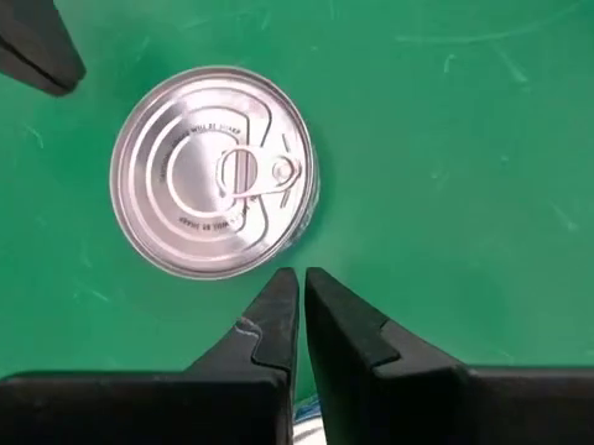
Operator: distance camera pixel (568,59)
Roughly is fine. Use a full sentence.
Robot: Relative to the camera, pixel (568,59) sits at a depth of 17 centimeters.
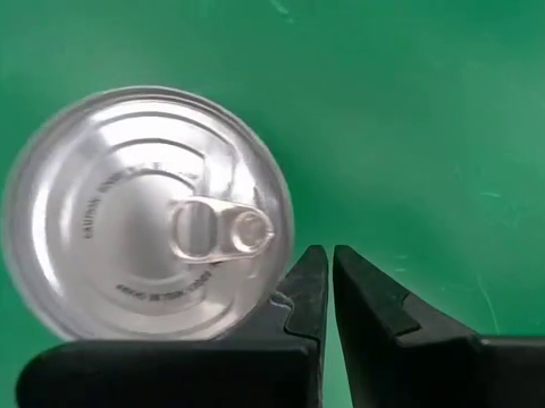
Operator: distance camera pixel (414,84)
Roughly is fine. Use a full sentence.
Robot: Relative to the camera, pixel (414,84) sits at a depth of 14 centimeters.
